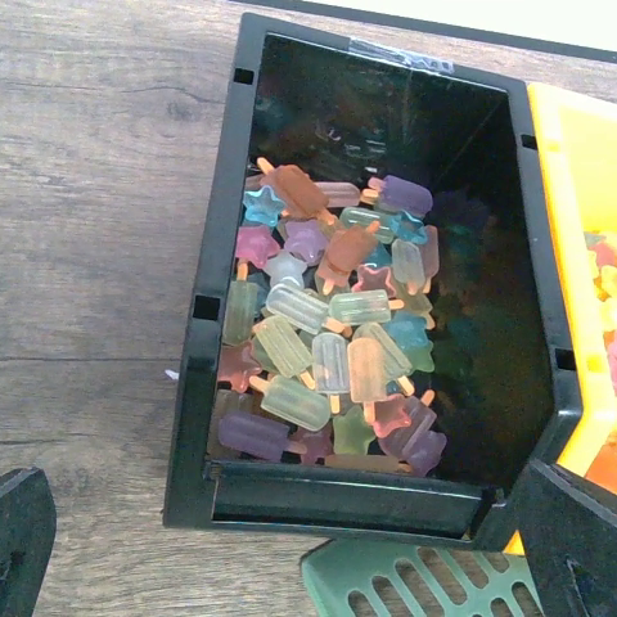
* **the black plastic bin near (x=450, y=129)_width:** 0.12 metres
* **the yellow plastic bin near (x=613, y=160) depth (from camera):** 0.23 metres
